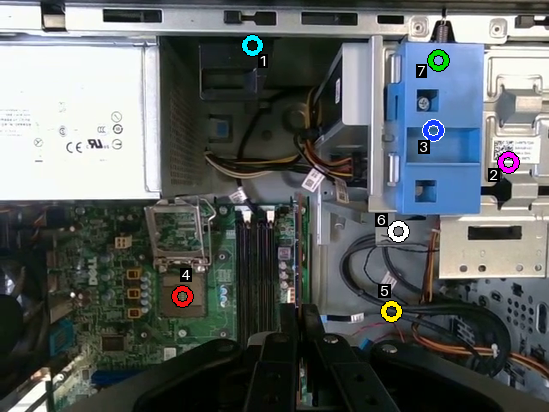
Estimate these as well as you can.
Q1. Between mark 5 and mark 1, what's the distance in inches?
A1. 10.6 in

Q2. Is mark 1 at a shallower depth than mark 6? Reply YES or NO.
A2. YES

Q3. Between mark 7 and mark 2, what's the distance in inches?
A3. 2.5 in

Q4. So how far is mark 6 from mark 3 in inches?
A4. 5.1 in

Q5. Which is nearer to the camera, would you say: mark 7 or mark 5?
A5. mark 7

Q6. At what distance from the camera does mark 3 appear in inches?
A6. 6.4 in

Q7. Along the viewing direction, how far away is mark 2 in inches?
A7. 6.8 in

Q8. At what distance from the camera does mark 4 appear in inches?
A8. 12.5 in

